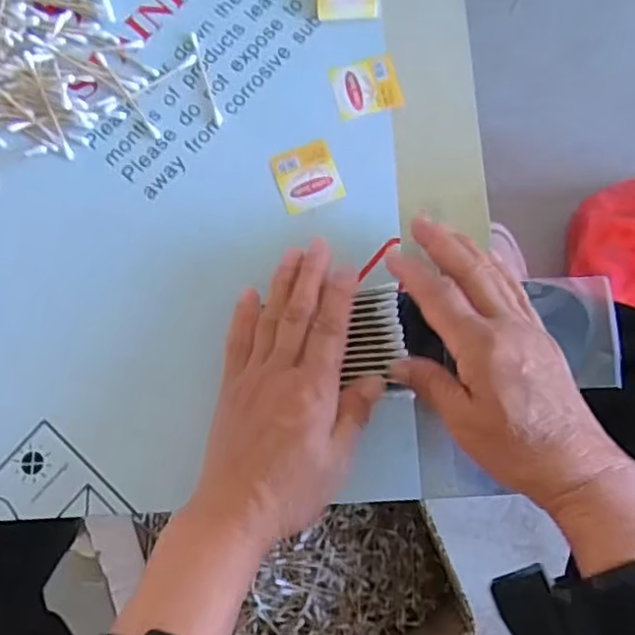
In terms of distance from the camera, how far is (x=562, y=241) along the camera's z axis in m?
0.866

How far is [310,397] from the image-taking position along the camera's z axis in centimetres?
32.7

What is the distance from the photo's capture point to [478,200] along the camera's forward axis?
0.406 meters

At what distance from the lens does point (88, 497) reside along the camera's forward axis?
15.05 inches

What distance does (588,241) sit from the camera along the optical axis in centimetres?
78.5

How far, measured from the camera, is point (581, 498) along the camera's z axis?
283 mm

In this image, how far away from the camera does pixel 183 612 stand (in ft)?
0.937

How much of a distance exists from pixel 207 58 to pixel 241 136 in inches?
2.49

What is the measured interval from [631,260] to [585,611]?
22.42 inches

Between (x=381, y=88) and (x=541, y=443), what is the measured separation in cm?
25.6

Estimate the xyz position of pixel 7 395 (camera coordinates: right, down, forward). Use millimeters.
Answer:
(-207, 52, 420)

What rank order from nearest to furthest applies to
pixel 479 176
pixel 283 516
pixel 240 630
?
pixel 283 516, pixel 479 176, pixel 240 630

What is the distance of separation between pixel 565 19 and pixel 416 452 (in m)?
0.802

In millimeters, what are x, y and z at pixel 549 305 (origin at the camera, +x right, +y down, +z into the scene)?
(142, -8, 385)

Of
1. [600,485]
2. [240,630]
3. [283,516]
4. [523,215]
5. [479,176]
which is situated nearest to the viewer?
[600,485]

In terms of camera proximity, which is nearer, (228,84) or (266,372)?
(266,372)

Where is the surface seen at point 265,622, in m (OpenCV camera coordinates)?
(-0.058, 0.341, 0.703)

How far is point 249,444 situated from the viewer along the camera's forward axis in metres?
0.326

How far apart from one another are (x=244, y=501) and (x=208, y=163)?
227 mm

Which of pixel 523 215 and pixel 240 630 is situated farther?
pixel 523 215

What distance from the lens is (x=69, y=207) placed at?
1.378 feet

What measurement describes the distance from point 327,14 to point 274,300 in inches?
8.34

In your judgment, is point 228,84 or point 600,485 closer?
point 600,485
